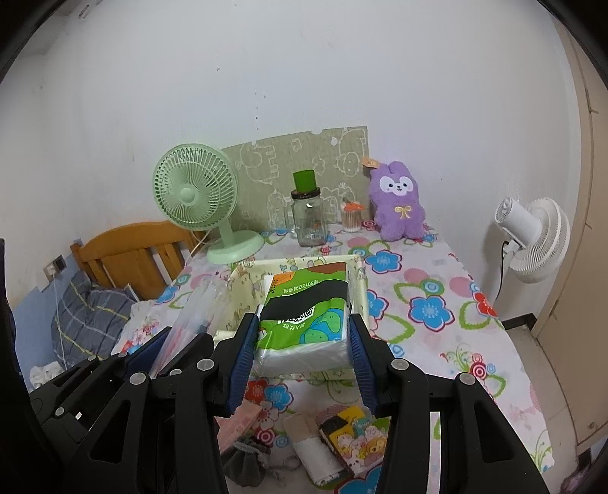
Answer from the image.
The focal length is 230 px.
**Please report the distance between the lens and the surface at (162, 350).
A: 282 millimeters
B: 125 millimeters
C: 188 millimeters**
B

**Please report the distance between the lens and the surface at (412, 287).
A: 398 millimeters
B: 776 millimeters**
A

**Please report the distance between the lens and the surface at (490, 320).
A: 163 millimeters
B: 284 millimeters**
B

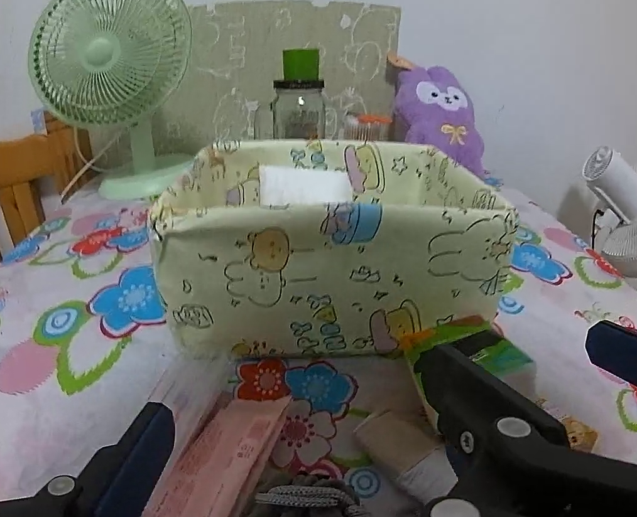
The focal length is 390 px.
**Please report the distance between the lens and the surface at (361, 349).
A: 135 millimeters
B: 228 millimeters
C: 47 millimeters
D: 80 millimeters**
B

**Please report the distance between the lens and the surface at (236, 88).
A: 927 millimeters
B: 1399 millimeters
C: 614 millimeters
D: 407 millimeters**
C

**Please report the distance between the lens and the surface at (394, 426).
A: 288 millimeters
B: 106 millimeters
C: 175 millimeters
D: 64 millimeters**
C

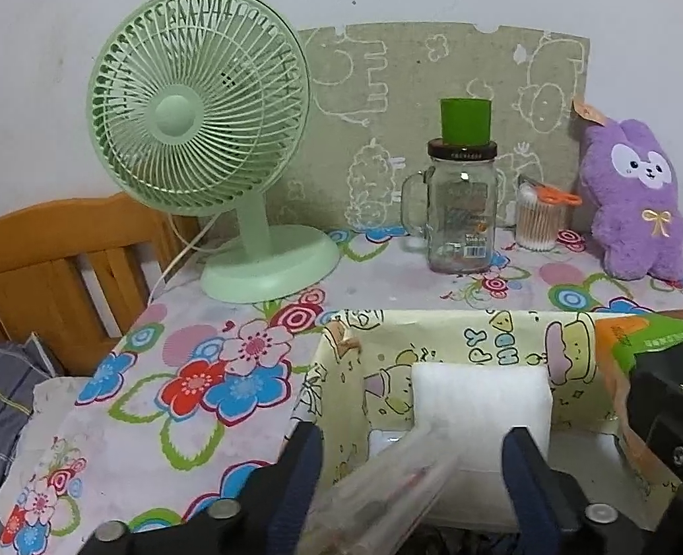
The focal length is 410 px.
**Please report the distance between the lens and the surface at (512, 74).
A: 877 millimeters
B: 444 millimeters**
B

**Please report the distance between the lens and the surface at (588, 156).
A: 195 millimeters
B: 424 millimeters**
B

**Please report the distance between the lens and the surface at (210, 71).
A: 199 millimeters
B: 413 millimeters
C: 286 millimeters
D: 138 millimeters**
C

